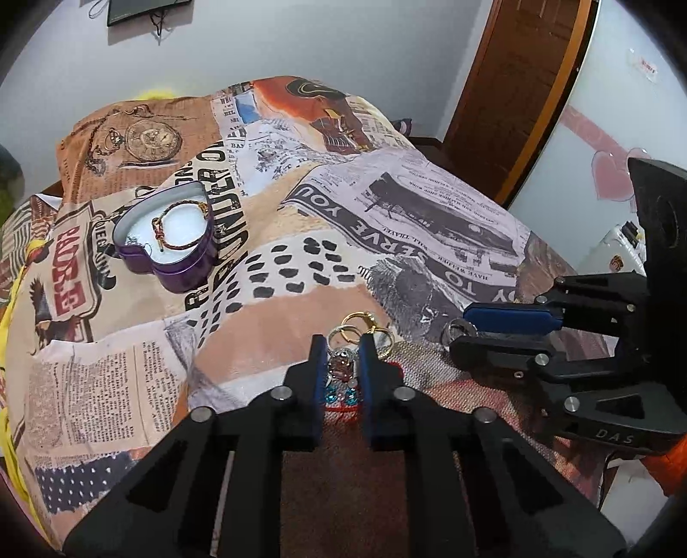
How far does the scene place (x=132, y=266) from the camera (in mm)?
172

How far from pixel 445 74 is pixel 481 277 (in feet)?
6.676

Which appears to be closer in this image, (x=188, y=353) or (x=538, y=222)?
(x=188, y=353)

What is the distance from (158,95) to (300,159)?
1.202 m

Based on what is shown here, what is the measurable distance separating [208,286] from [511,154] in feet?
6.251

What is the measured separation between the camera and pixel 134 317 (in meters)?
0.158

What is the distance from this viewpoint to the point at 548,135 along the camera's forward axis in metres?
0.737

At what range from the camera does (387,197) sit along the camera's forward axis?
0.841ft

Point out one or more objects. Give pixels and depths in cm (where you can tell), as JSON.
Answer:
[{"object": "purple heart tin", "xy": [170, 241], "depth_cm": 17.9}, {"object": "jewelled charm", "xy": [341, 368], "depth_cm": 12.1}, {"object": "red cord", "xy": [341, 409]}, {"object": "bed", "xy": [430, 223], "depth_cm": 24.7}]

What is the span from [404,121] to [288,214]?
1.543m

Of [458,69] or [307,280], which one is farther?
[458,69]

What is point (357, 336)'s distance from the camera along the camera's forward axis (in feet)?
0.453

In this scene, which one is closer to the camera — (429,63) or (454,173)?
(429,63)

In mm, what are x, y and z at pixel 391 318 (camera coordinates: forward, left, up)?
(146, -27, -24)

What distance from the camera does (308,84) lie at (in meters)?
0.558

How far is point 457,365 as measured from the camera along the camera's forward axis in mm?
123

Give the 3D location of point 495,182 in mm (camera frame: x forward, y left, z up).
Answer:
(1568, -1078, 668)

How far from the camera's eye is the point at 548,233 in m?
0.891
